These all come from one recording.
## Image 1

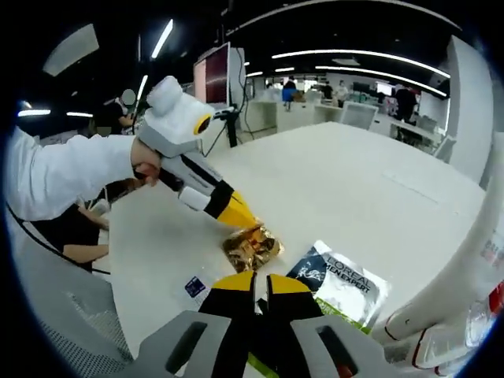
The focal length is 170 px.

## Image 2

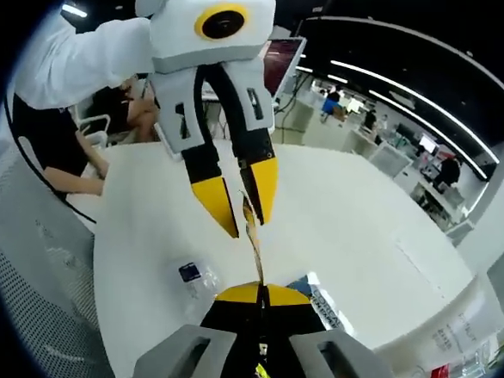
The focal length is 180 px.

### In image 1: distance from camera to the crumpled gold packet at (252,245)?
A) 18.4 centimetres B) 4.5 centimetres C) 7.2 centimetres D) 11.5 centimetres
A

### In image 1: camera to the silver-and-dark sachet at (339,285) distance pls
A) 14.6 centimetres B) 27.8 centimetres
A

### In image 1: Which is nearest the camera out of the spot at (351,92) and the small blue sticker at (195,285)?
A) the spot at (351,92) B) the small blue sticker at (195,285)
B

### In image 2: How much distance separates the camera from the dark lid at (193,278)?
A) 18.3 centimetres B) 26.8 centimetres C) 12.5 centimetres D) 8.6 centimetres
A

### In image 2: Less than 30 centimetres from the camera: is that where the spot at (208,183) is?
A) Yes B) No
A

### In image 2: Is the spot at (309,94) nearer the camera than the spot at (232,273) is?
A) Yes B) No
B

